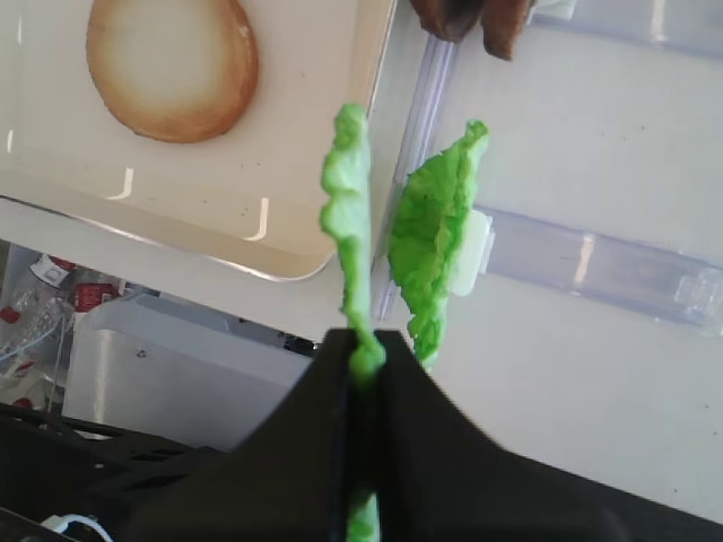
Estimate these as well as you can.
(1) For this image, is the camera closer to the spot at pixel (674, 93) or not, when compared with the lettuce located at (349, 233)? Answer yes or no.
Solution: No
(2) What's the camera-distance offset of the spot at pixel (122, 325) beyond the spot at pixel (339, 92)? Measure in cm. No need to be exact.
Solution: 34 centimetres
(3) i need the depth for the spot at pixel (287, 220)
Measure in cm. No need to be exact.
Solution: 32 centimetres
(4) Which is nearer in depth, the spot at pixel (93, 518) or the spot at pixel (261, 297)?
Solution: The spot at pixel (261, 297)
